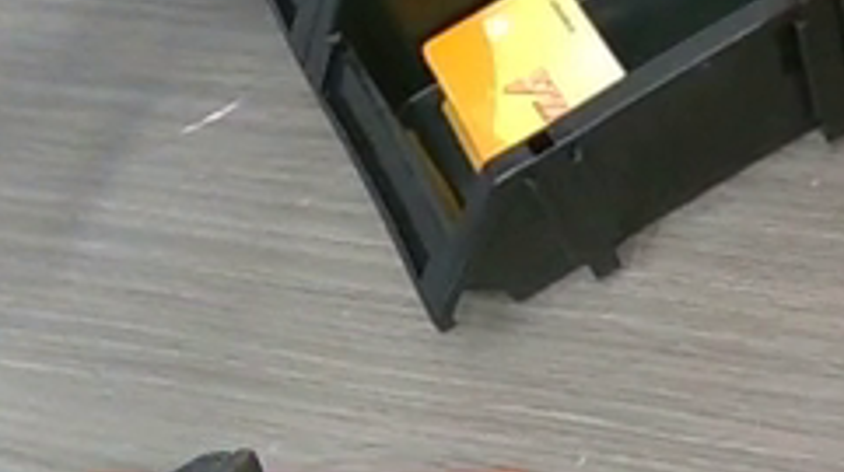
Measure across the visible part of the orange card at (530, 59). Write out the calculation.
Real size ≈ 5.8 cm
Edge pixels: (444, 110), (593, 24)
Apparent size = √((593 − 444)² + (110 − 24)²) = 172 px
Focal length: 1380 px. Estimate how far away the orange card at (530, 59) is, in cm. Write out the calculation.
Depth = focal length × real size ÷ apparent size = 1380 × 5.8 ÷ 172 = 46.5 cm
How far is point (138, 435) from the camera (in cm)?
46.8
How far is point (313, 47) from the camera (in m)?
0.466
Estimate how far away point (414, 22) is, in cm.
47.7
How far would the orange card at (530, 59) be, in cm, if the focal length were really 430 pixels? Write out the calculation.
Depth = focal length × real size ÷ apparent size = 430 × 5.8 ÷ 172 = 14.5 cm
